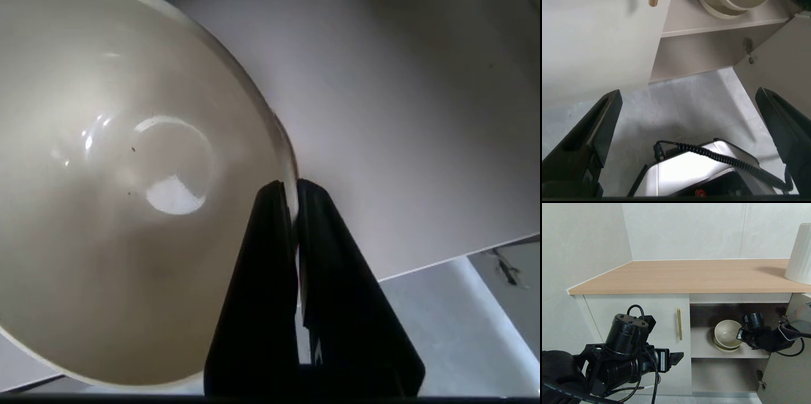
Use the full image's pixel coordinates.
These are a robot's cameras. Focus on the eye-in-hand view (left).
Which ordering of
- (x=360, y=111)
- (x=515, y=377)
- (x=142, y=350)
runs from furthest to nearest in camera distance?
1. (x=515, y=377)
2. (x=360, y=111)
3. (x=142, y=350)

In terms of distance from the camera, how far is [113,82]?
0.17 metres

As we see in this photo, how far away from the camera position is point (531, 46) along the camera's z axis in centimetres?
18.9

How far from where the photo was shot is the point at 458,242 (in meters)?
0.18

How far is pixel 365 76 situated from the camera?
0.21 metres

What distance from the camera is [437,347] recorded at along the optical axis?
55.4 cm

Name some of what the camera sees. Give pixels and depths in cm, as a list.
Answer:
- bowl [97,191]: 19.2 cm

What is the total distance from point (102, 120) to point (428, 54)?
0.577 ft

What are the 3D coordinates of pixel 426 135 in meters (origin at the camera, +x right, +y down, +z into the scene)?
(0.083, -0.036, 0.196)

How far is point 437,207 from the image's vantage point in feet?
0.62

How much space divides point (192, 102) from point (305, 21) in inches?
4.27

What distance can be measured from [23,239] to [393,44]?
0.22m

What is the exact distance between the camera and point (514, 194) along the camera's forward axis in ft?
0.58

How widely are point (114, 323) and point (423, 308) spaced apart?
511 millimetres

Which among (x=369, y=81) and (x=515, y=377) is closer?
(x=369, y=81)

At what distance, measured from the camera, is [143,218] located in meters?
0.20

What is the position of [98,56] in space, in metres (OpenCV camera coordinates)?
(-0.073, -0.062, 0.155)

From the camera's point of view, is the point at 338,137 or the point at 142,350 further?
the point at 338,137
